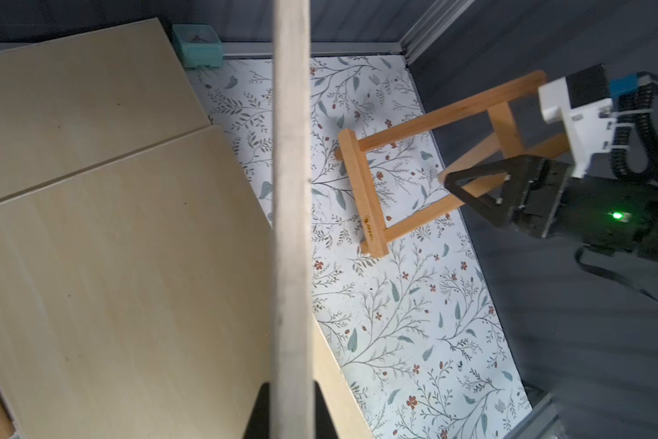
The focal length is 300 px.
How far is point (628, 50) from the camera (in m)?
0.389
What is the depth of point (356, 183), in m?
0.431
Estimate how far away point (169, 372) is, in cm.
30.9
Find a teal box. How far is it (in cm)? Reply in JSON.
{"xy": [197, 43], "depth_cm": 41.4}
